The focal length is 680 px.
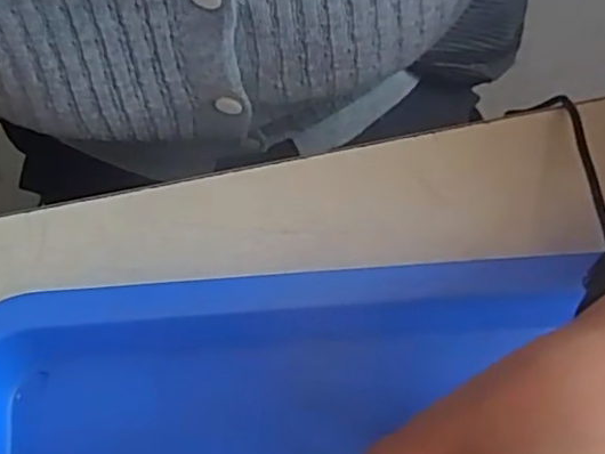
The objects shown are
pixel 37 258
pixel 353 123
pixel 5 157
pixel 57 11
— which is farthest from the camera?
pixel 5 157

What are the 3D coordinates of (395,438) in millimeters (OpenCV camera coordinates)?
(19, 43, 139)

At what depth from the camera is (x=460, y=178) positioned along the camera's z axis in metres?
0.309

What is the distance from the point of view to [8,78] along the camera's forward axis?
0.250 metres

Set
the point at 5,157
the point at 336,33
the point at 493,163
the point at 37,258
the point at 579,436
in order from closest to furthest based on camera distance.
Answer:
the point at 579,436
the point at 336,33
the point at 37,258
the point at 493,163
the point at 5,157

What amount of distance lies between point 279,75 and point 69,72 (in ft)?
0.270

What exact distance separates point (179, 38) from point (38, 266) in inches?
4.56

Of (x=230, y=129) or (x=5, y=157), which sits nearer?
(x=230, y=129)

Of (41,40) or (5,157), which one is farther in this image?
(5,157)

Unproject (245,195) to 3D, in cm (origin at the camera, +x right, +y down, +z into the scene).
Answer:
(-2.6, -1.4, 30.1)

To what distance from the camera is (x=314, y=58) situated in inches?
10.55

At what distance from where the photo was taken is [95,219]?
0.290 m

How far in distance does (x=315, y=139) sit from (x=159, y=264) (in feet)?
0.491

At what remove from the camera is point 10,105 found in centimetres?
26.6

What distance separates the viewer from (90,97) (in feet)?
0.864

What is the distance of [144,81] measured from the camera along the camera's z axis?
0.264 metres

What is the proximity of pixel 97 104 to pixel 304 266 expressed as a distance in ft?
0.361

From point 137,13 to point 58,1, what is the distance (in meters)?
0.027

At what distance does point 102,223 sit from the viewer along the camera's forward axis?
29.0 cm

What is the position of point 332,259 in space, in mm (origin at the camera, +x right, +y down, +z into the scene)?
(12, 14, 297)

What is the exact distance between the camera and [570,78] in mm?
1148

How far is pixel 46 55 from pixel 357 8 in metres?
0.114

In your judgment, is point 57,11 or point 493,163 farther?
point 493,163
